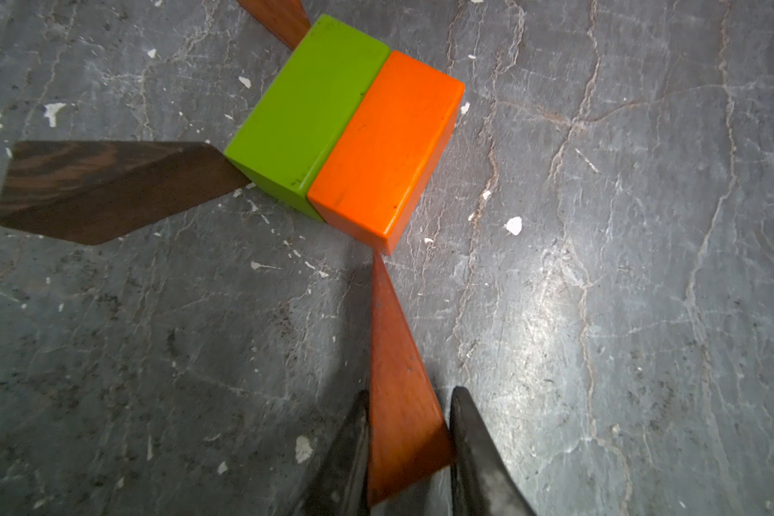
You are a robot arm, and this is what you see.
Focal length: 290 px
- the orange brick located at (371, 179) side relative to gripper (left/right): Left.
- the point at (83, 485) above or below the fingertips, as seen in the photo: Below.
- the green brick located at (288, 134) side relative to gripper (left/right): Left.
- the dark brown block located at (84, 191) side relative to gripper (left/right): Left.
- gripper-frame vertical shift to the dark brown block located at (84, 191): Up by 6 centimeters.
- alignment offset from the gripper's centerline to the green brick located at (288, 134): Left by 4 centimeters, then up by 8 centimeters.
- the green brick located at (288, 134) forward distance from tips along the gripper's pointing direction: 4 centimeters.
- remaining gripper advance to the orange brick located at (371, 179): 3 centimeters.
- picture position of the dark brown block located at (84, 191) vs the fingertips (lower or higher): Higher.
